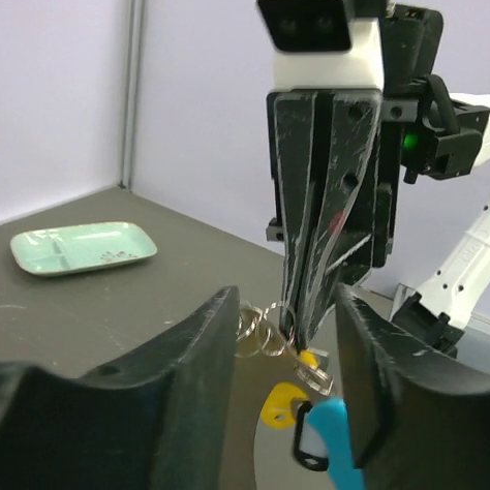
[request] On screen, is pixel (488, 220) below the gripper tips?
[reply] no
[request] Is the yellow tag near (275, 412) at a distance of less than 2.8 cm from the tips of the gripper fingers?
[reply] no
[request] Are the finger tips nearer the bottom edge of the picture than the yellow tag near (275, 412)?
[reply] no
